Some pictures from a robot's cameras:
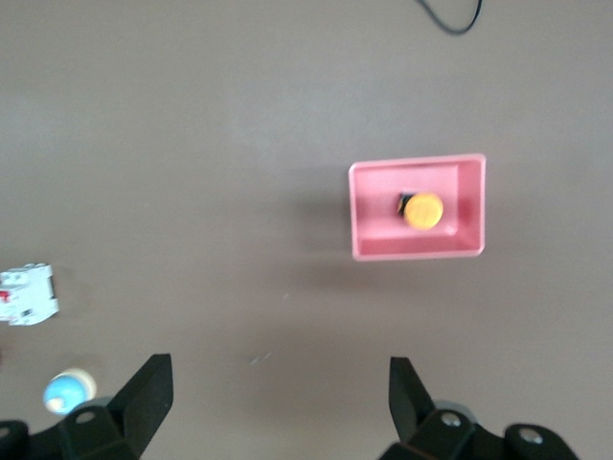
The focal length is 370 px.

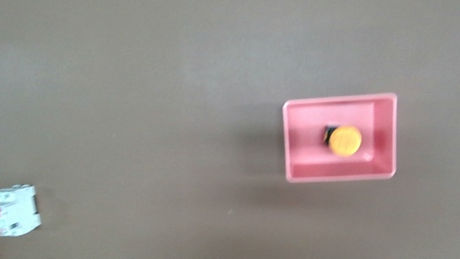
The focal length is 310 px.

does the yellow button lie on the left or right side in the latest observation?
Right
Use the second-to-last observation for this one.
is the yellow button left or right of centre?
Right
